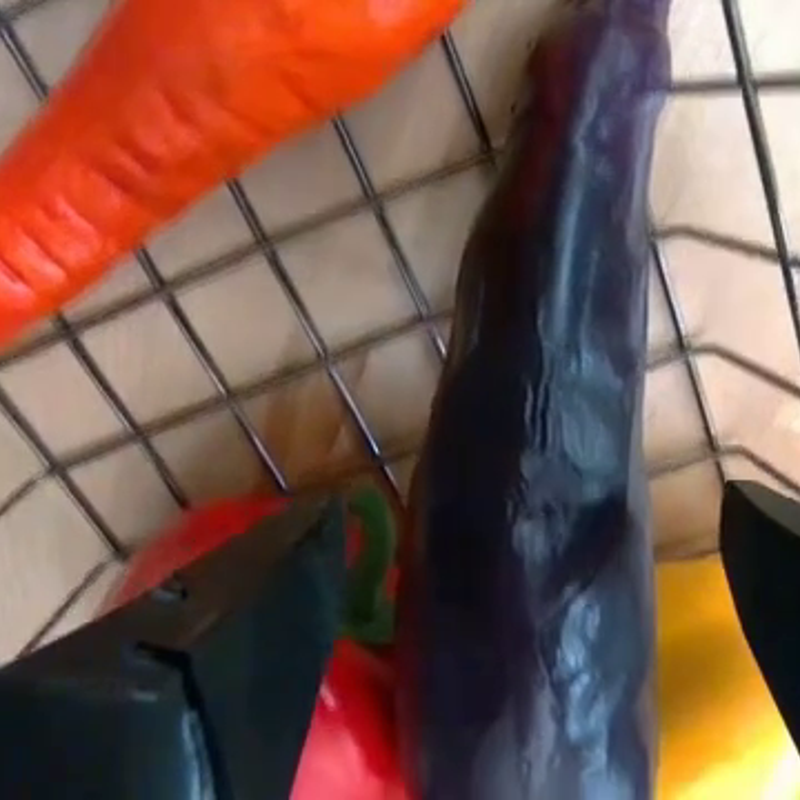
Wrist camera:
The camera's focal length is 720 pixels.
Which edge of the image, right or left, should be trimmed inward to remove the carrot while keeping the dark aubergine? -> left
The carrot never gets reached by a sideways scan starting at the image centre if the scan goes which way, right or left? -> right
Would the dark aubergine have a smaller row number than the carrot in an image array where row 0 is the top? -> no
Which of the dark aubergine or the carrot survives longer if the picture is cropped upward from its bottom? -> the carrot
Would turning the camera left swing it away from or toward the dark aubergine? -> away from
